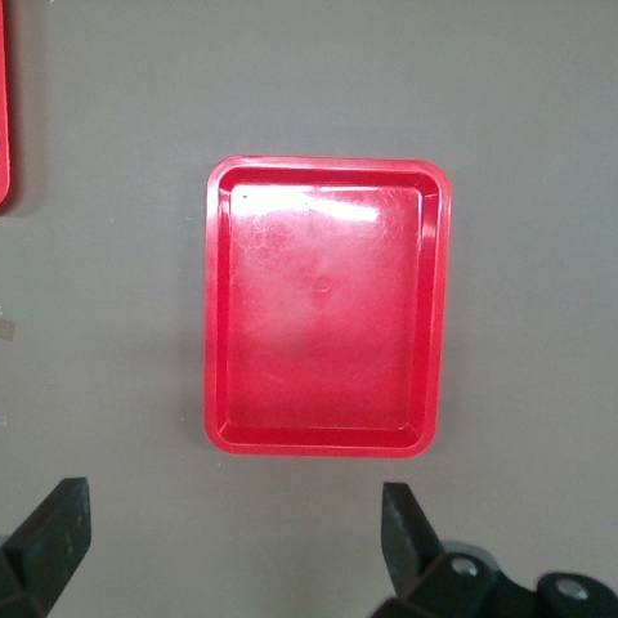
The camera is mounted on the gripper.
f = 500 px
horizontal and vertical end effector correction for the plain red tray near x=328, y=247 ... 7.8 centimetres to the right, then 8.4 centimetres up
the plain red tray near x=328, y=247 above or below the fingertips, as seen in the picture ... above
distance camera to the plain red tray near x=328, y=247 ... 57.0 centimetres
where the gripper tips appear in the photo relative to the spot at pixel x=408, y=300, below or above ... below
